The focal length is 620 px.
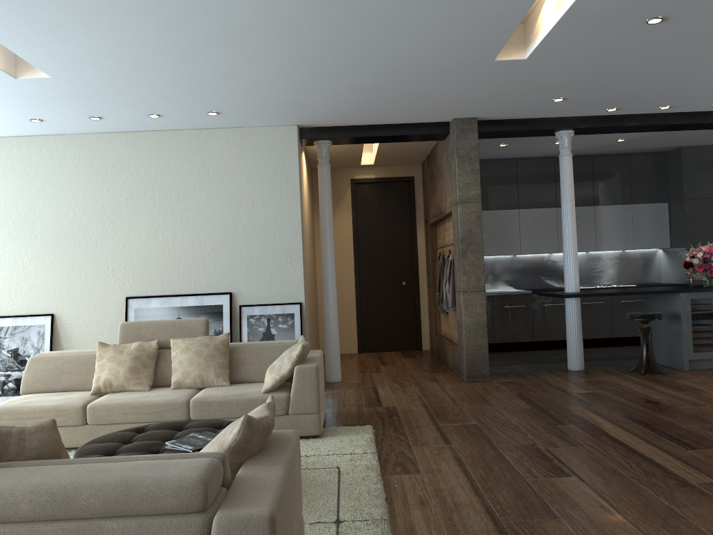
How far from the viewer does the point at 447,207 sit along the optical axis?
25.3 feet

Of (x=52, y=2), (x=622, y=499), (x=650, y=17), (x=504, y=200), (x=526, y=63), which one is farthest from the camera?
(x=504, y=200)

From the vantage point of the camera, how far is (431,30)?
14.6ft

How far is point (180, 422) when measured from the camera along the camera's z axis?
4.03 meters

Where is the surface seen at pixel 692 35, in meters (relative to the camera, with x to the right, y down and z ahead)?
(2.59, -1.79, 4.75)

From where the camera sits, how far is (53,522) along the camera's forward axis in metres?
1.81

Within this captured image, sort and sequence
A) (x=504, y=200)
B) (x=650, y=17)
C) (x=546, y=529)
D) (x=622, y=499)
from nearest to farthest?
(x=546, y=529)
(x=622, y=499)
(x=650, y=17)
(x=504, y=200)

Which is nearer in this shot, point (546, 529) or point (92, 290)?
point (546, 529)

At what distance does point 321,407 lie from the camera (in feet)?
16.1

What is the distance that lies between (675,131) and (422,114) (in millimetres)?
3847

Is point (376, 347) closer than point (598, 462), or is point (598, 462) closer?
point (598, 462)

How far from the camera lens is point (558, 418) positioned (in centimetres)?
515

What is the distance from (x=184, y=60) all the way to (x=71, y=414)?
286 cm

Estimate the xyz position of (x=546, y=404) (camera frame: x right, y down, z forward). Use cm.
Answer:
(175, 126, 568)

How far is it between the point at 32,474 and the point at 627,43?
4.94 metres

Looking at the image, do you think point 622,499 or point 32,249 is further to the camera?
point 32,249

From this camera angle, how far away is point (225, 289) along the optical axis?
695 centimetres

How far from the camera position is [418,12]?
4105mm

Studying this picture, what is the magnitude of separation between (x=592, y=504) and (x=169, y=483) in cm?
240

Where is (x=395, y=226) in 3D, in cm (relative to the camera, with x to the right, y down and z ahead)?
(63, -67, 1002)

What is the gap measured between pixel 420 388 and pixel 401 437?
6.53 feet

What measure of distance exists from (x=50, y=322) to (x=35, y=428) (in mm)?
5268

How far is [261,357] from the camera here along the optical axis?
17.5 feet
